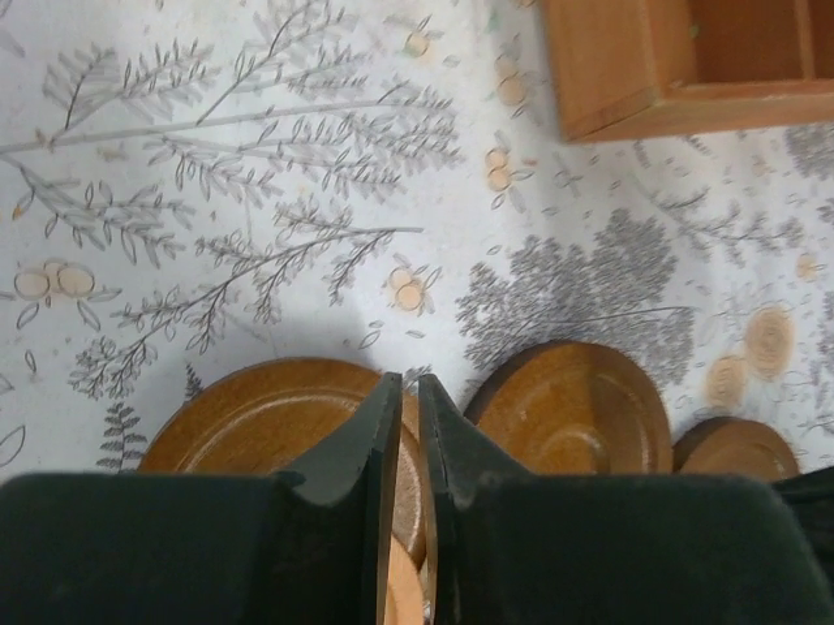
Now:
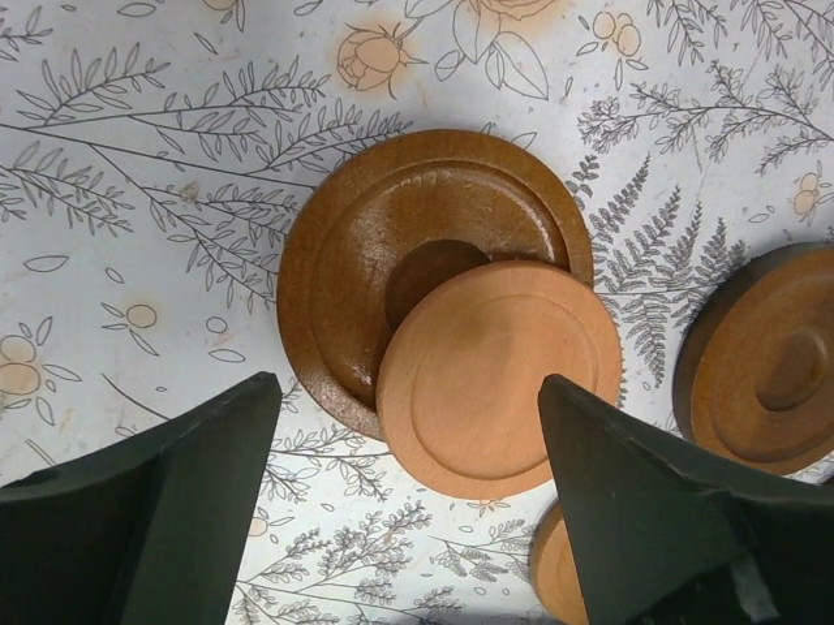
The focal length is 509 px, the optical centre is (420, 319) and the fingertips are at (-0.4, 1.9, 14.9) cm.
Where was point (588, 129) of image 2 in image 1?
[90, 384]
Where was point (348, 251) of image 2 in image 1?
out of view
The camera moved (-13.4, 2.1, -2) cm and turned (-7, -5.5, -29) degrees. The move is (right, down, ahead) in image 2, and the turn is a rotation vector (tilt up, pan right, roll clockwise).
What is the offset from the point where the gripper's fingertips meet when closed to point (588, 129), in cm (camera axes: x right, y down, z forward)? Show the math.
Same point in image 1: (90, 384)
Lens distortion: small
Corrected for the turn = (90, 384) rotated by (7, 5.5, 29) degrees = (175, 174)
Disparity in x = 175 − 588 = -413 px
Pixels from centre = 175 − 420 = -245 px
Depth = (focal length × move right − pixels from centre × move ahead) ÷ disparity = (509 × (-13.4) − (-245) × (-2)) ÷ (-413) = (-6820.6 − 490) ÷ (-413) = -7310.6 ÷ (-413) = 17.7 cm
Right of the camera = (x − centre x) × depth ÷ focal length = (588 − 420) × 17.7 ÷ 509 = 5.8 cm
Down from the camera = (y − centre y) × depth ÷ focal length = (129 − 319) × 17.7 ÷ 509 = -6.6 cm
Offset = (right, down, depth) − fingertips = (5.8, -6.6, 17.7) − (-0.4, 1.9, 14.9) = (6.2, -8.5, 2.8) cm
Between the fingers? no
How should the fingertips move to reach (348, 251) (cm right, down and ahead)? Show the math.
Same point in image 1: out of view, so can't triangulate
Depth by eye ≈ 16.1 cm
Right of the camera = (x − centre x) × depth ÷ focal length = (348 − 420) × 16.1 ÷ 509 = -2.3 cm
Down from the camera = (y − centre y) × depth ÷ focal length = (251 − 319) × 16.1 ÷ 509 = -2.2 cm
Offset = (right, down, depth) − fingertips = (-2.3, -2.2, 16.1) − (-0.4, 1.9, 14.9) = (-1.9, -4.1, 1.2) cm
Between the fingers? no
